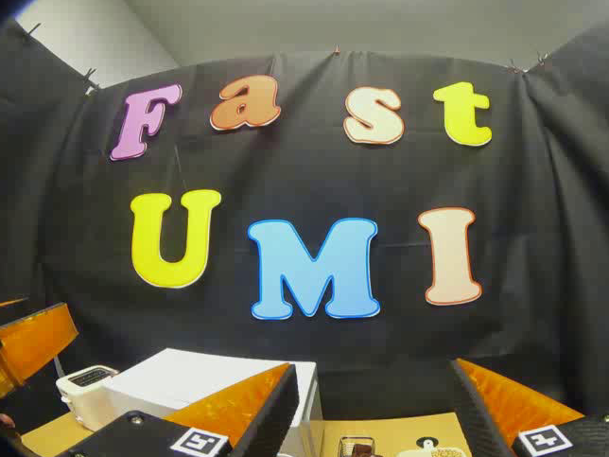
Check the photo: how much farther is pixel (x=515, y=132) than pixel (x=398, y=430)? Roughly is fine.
About 8 inches
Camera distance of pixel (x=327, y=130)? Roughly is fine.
About 34 inches
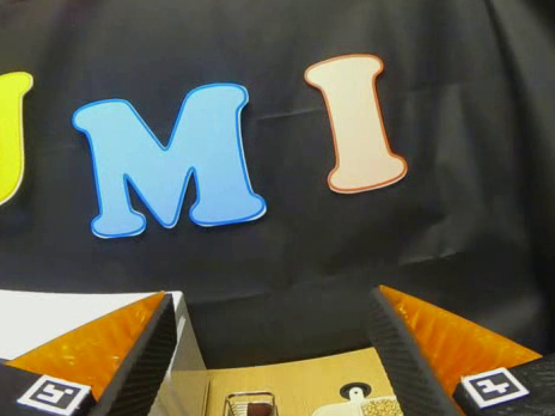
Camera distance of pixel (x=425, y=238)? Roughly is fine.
About 30 inches
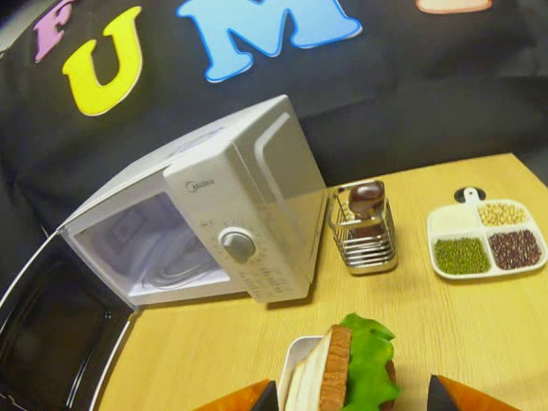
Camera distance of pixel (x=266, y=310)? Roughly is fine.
About 16 inches
